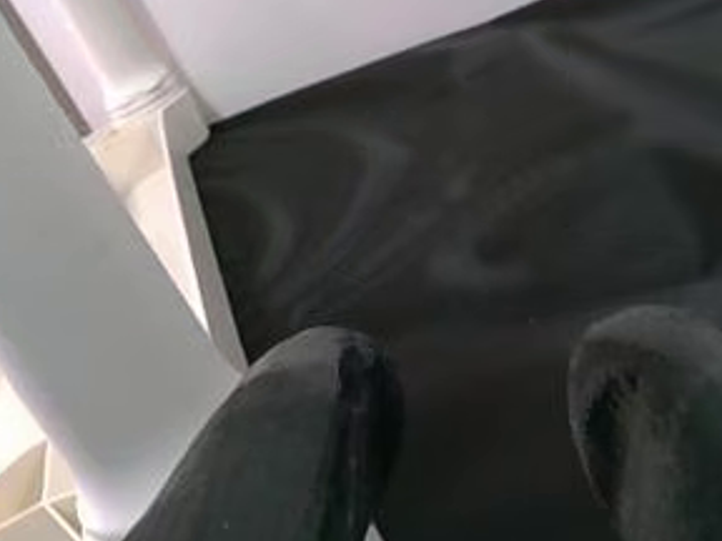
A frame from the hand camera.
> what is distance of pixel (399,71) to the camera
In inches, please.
23.3
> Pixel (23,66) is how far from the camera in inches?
7.5
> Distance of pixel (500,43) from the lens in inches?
22.1
